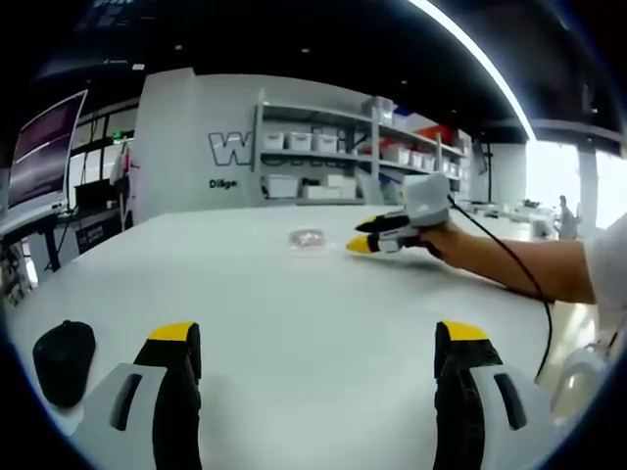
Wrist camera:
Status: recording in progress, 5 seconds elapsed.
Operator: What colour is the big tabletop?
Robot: The tabletop is white.
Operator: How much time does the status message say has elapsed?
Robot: 5 seconds
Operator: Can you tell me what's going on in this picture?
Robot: A person's arm reaches over a large table holding a gripper device near a small clear object, with storage shelves along the wall behind.
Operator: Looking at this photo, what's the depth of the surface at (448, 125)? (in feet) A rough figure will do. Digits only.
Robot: 12
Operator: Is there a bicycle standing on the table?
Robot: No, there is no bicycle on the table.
